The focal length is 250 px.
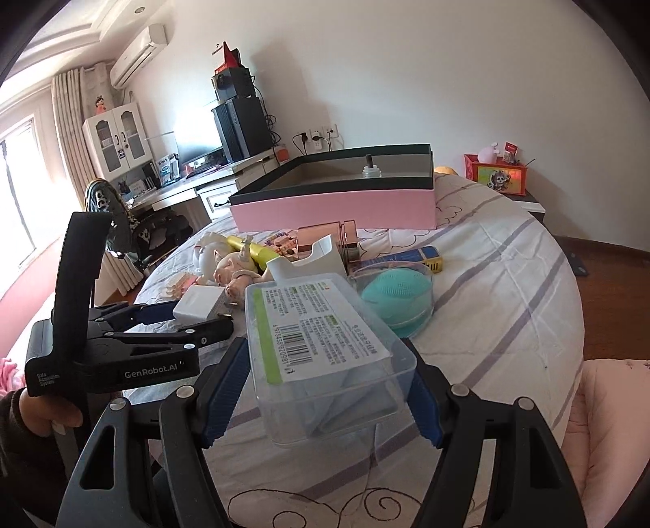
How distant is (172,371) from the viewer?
12.1 cm

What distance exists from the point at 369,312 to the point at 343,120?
58.45 inches

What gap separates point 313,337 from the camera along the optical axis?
0.09 m

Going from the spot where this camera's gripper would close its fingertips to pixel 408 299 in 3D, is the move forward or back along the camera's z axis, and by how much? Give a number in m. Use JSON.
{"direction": "forward", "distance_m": 0.019}

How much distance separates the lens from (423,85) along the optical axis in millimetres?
962

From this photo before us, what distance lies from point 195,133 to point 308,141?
0.85 m

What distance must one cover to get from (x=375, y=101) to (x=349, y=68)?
0.26 metres

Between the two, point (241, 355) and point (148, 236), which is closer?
point (241, 355)

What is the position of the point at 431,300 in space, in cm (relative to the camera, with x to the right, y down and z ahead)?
(7.5, 1.5, 15.6)

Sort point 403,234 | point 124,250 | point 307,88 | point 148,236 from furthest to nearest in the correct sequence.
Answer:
point 148,236 → point 124,250 → point 307,88 → point 403,234

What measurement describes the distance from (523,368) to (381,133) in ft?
4.75

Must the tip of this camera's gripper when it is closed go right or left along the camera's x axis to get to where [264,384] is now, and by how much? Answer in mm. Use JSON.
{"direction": "left", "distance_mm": 20}

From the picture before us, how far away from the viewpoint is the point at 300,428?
0.260 ft

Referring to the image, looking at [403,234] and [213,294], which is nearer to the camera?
[213,294]

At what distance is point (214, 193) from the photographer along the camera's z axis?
3.939 feet

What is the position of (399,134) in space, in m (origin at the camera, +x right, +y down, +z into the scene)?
(0.449, -0.813, 1.196)

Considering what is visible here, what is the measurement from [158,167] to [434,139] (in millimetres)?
2353

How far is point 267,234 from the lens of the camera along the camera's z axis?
1.097ft

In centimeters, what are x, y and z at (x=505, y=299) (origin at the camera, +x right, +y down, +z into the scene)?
(13.8, 1.6, 14.9)

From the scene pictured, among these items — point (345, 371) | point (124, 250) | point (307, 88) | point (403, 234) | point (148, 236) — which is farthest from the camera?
point (148, 236)

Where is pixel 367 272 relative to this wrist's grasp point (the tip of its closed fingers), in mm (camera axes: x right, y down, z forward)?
(34, -40, 56)

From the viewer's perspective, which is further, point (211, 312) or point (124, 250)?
point (124, 250)

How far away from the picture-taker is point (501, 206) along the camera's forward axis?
25.7 cm

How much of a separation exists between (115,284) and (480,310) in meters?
2.71

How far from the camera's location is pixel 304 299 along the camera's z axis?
114 mm

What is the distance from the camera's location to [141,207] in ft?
4.98

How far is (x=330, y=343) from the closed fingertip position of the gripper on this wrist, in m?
0.04
